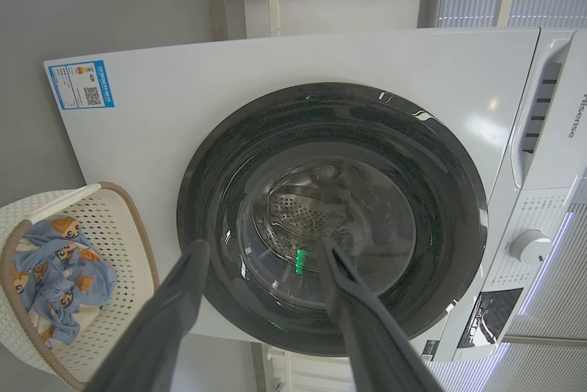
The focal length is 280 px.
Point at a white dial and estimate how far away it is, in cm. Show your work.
Location: (530, 246)
Endpoints: (519, 261), (542, 233)
Size in pixels = √((542 - 519)² + (261 - 233)²) = 36 px
True size ≈ 4.9 cm
Depth = focal length × true size / size in pixels = 280 × 4.9 / 36 = 38.1 cm
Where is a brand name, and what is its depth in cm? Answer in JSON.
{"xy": [579, 116], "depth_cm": 28.2}
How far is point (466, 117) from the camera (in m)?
0.29
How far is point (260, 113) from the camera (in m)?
0.32
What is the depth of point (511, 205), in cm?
34.4
